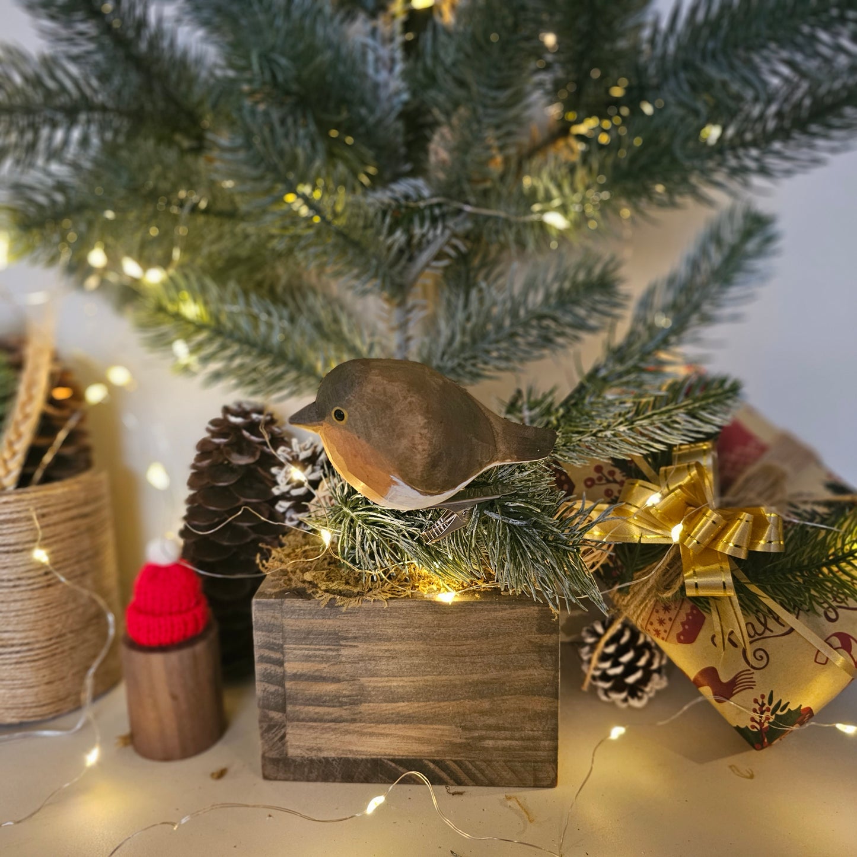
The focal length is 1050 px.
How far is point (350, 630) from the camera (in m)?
0.414
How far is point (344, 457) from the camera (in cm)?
37.4
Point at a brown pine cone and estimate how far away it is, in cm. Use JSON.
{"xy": [242, 535], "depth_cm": 48.3}
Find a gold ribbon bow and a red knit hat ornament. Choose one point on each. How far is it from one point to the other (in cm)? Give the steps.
Gold ribbon bow: pixel (691, 525), depth ≈ 42.5 cm
Red knit hat ornament: pixel (165, 601), depth ≈ 44.6 cm
Gap in the image plane ≈ 22.0 cm
Depth gap = 44.6 − 42.5 = 2.1 cm
Straight-line distance = √(gap in the image plane² + depth gap²) = √(22.0² + 2.1²) = 22.1 cm
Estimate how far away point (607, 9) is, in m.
0.484
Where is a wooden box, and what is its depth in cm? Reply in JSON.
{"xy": [407, 690], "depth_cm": 41.7}
